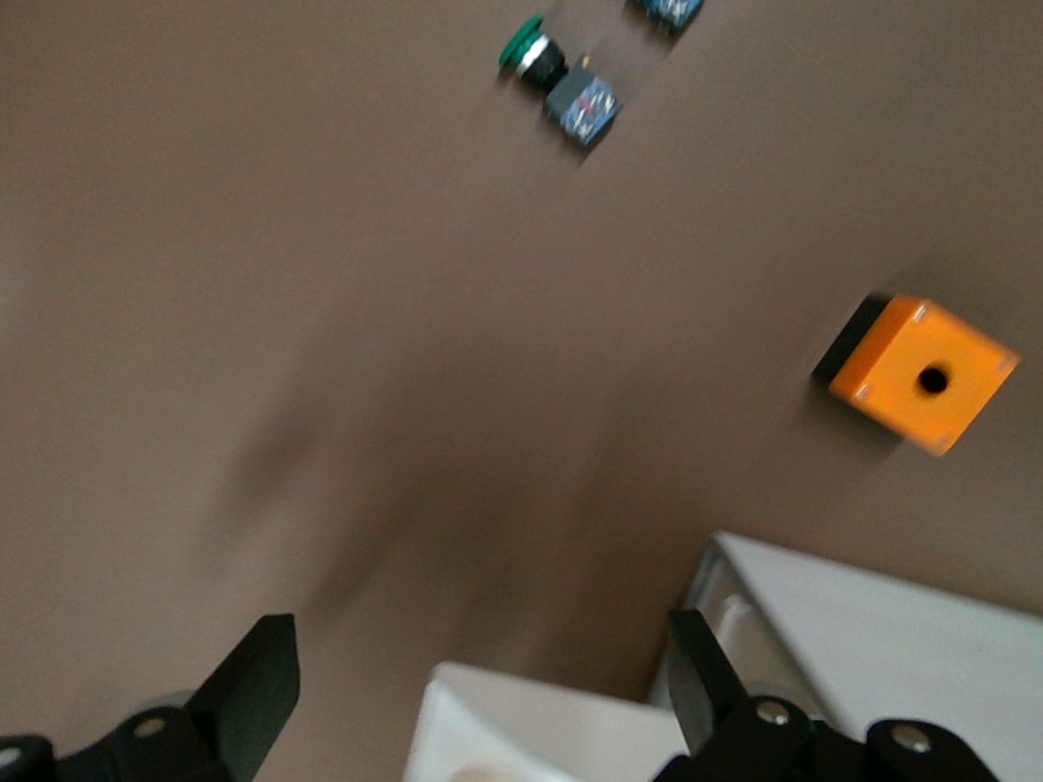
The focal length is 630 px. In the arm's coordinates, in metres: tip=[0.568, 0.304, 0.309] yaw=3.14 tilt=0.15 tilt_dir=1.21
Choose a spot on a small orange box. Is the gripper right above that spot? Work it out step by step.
Small orange box: pixel (918, 372)
Spot straight below the gripper: (528, 368)
Error right in the picture ≈ 0.251 m
Error up in the picture ≈ 0.009 m
Picture right, in the arm's axes = (cos(yaw), sin(yaw)) = (cos(3.14), sin(3.14)) = (-1.000, 0.002)
Picture up, in the arm's axes = (-sin(yaw), cos(yaw)) = (-0.002, -1.000)
Move = error right · picture right + error up · picture up = 0.251 · (-1.000, 0.002) + 0.009 · (-0.002, -1.000) = (-0.251, -0.008) m
New position = tip + move = (0.568, 0.304) + (-0.251, -0.008) = (0.317, 0.296) m
Distance to move = √((-0.251)² + (-0.008)²) = 0.251 m
Lined up (within 0.02 m)? 0.251 ≥ 0.02, so no
